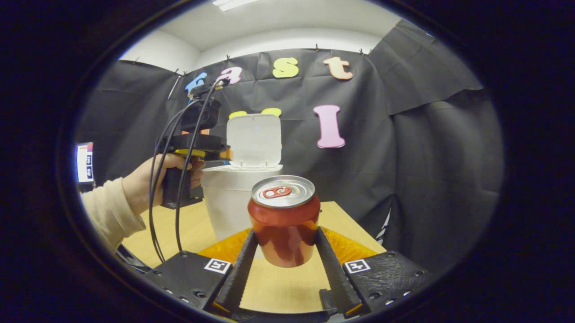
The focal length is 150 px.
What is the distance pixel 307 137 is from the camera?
31.84 inches

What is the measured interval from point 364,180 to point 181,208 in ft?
3.66

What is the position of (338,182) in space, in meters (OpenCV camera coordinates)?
(0.289, 0.108, 0.809)

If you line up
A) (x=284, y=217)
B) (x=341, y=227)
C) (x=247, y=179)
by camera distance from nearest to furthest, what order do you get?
(x=284, y=217) → (x=247, y=179) → (x=341, y=227)

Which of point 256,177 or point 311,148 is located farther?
point 311,148

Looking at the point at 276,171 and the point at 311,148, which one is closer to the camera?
the point at 276,171

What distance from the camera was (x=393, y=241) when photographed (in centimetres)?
64.4

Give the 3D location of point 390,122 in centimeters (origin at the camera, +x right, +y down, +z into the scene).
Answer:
(63.2, -31.0, 69.3)

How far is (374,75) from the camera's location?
0.67 meters

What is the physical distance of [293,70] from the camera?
2.679 feet

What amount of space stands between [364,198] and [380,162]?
269 millimetres

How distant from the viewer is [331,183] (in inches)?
32.08

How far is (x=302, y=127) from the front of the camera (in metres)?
0.81

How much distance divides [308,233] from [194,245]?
47.9cm

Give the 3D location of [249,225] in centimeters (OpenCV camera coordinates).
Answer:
(-9.4, 16.0, 30.6)

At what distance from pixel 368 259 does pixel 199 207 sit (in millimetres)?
877

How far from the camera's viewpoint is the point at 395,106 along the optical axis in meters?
0.61

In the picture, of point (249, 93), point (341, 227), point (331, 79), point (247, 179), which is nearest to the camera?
point (247, 179)

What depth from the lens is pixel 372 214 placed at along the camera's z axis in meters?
0.77

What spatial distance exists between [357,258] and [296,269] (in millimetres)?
323

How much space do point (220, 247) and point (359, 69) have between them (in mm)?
1190

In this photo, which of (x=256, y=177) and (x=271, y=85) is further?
(x=271, y=85)

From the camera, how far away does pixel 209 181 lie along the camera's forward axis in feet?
0.97
